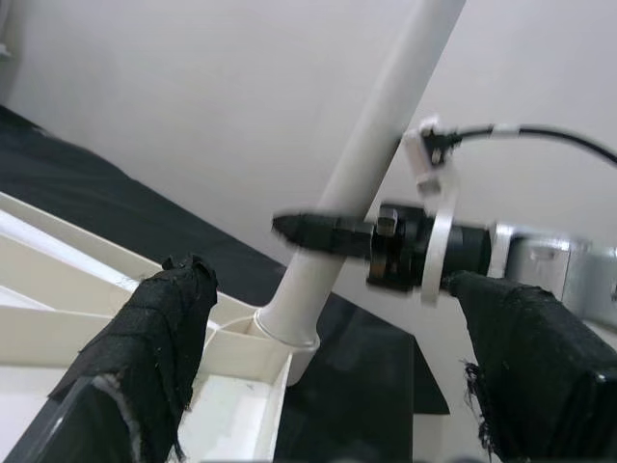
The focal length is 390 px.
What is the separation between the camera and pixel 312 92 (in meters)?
0.567

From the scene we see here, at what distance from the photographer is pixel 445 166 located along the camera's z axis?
256 mm

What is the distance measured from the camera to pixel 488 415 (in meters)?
0.081

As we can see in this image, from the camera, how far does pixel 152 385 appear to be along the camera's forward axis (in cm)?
6.6

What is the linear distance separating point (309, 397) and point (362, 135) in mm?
211

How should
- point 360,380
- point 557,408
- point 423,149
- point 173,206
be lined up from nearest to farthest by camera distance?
1. point 557,408
2. point 423,149
3. point 360,380
4. point 173,206

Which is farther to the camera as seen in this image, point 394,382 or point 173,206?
point 173,206

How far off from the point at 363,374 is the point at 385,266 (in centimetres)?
18.5

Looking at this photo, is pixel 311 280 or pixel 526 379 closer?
pixel 526 379

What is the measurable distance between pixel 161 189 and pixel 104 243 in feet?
1.178

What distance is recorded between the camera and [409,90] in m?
0.286

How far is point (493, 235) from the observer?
0.235 m

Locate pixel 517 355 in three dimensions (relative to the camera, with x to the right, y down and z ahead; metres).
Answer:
(0.040, 0.023, 0.076)

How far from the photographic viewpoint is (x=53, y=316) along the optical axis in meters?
0.213

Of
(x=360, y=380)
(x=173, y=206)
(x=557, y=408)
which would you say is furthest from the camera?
(x=173, y=206)

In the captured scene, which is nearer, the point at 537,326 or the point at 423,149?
the point at 537,326

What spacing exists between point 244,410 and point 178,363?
205 mm

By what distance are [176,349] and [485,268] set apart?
0.204 m

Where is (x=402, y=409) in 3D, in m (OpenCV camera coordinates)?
(0.087, 0.167, 0.377)

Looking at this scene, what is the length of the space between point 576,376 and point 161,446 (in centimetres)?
7.1

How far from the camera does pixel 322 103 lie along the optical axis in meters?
0.564

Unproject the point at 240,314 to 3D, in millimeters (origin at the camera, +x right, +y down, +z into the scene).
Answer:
(-56, 65, 315)

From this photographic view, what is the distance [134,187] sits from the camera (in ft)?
2.043
